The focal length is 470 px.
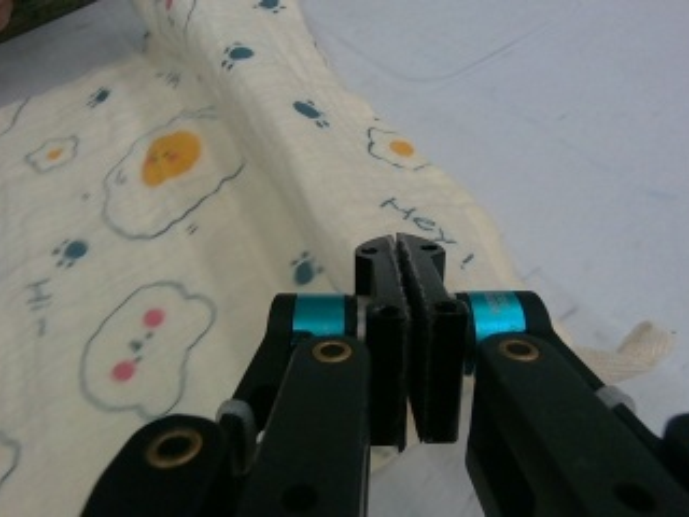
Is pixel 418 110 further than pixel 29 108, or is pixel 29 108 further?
pixel 29 108

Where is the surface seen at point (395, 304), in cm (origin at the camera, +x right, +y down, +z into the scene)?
(0.9, 0.8, 8.0)

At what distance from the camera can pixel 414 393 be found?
85mm

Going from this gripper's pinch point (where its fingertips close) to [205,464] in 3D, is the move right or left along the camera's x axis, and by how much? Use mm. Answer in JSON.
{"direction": "left", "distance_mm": 25}

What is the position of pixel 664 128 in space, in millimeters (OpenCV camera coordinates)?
(142, -58, 205)

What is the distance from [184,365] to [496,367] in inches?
5.50

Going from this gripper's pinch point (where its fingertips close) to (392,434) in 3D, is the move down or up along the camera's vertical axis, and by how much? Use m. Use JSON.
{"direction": "down", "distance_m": 0.024}

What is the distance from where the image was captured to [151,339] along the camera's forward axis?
0.605 feet

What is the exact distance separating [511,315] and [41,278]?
0.212m

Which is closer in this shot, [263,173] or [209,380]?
[209,380]

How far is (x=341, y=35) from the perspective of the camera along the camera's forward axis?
0.287 meters

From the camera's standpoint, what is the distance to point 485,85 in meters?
0.240

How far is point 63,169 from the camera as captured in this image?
25.4 centimetres

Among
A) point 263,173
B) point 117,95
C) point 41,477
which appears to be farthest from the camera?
point 117,95

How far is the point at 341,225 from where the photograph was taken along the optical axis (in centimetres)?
16.8

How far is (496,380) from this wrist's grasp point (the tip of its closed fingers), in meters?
0.051

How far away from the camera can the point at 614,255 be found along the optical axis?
174 millimetres

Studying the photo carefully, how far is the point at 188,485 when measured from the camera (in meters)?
0.049

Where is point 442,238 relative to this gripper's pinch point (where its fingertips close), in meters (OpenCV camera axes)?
(0.026, -0.014, 0.054)

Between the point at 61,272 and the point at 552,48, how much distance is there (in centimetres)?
27.0

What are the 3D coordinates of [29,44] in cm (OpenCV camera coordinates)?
(-23.3, -15.9, 34.4)

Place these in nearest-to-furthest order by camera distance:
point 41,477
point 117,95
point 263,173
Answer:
point 41,477
point 263,173
point 117,95

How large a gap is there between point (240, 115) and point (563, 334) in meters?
0.169

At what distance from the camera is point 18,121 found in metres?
0.287

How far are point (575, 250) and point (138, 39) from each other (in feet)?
1.016

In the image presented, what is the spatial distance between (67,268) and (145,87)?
5.24 inches

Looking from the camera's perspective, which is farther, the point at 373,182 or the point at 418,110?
the point at 418,110
